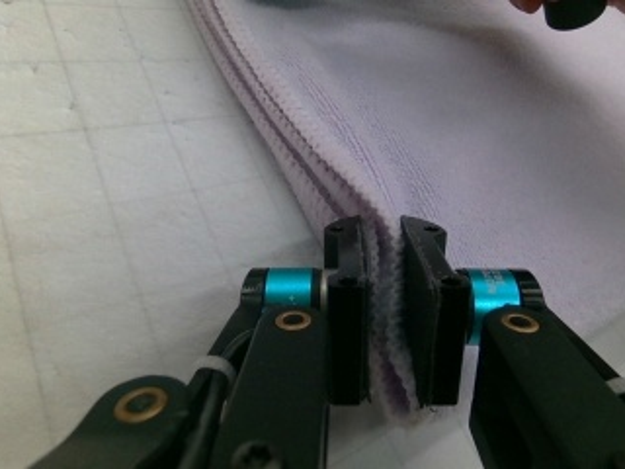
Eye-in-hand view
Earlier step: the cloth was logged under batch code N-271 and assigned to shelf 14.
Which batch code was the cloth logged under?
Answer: The cloth was logged under batch code N-271.
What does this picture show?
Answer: A black gripper with teal parts is pinching the edge of a folded pale purple cloth on a light surface marked with lines.
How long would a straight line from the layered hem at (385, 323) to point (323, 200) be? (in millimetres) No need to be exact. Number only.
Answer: 32
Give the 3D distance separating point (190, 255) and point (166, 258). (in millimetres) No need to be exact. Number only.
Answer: 5
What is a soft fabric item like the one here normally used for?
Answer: Drying or wiping things
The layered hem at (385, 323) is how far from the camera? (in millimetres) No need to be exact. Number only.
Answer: 88
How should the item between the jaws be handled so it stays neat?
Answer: Keep its layers lined up and move it slowly so they don't slip apart.
